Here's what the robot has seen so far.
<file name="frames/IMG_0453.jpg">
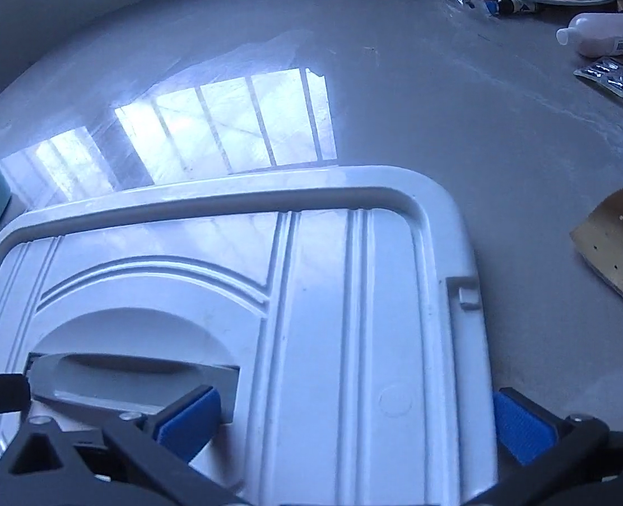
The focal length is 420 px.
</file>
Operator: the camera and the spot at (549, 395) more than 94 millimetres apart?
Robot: Yes
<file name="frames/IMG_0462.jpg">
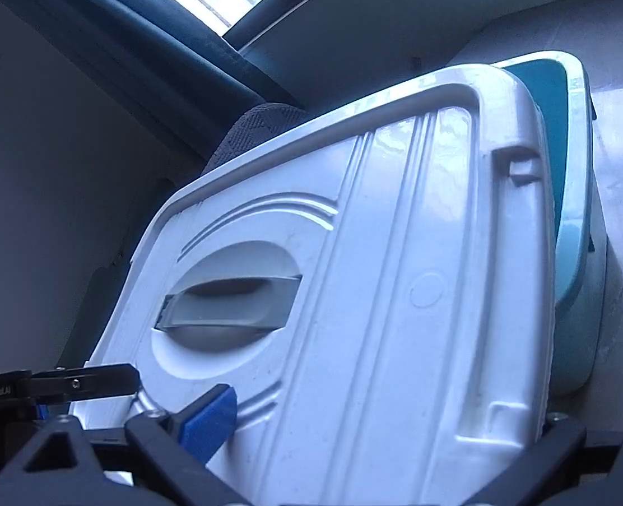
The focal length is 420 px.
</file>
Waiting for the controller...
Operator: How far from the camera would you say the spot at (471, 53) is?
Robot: Around 669 millimetres
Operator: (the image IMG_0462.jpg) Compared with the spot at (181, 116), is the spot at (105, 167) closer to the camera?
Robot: No
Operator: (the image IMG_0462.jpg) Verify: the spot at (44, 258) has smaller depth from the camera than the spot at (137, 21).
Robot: No
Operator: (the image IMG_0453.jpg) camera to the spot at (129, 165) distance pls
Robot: Around 332 millimetres
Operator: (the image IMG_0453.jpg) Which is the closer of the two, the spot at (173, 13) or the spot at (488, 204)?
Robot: The spot at (488, 204)
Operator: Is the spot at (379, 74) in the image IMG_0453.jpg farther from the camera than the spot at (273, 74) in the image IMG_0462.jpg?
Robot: No
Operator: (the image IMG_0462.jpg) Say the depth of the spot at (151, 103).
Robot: Around 1132 millimetres
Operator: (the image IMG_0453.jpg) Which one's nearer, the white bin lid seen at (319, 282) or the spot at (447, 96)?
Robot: The white bin lid seen at (319, 282)
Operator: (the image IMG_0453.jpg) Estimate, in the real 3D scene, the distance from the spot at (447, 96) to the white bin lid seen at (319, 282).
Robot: Around 211 millimetres
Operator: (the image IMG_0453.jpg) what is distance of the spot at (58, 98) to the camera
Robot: Around 509 millimetres
